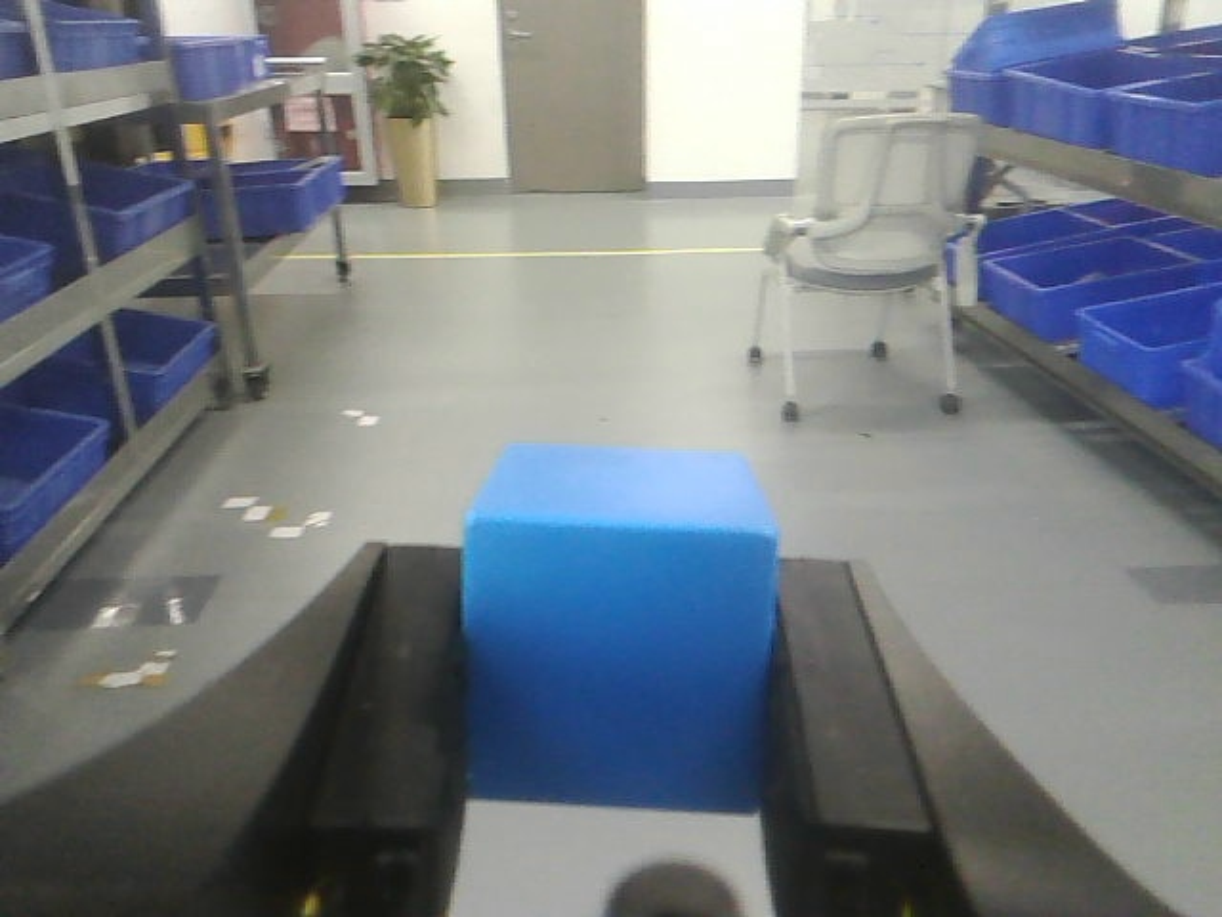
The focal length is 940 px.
**Question:** how wide would u say the blue block is
Report lengths in metres. No need to be exact. Use a full sentence.
**Answer:** The span of the blue block from edge to edge is 0.03 m.

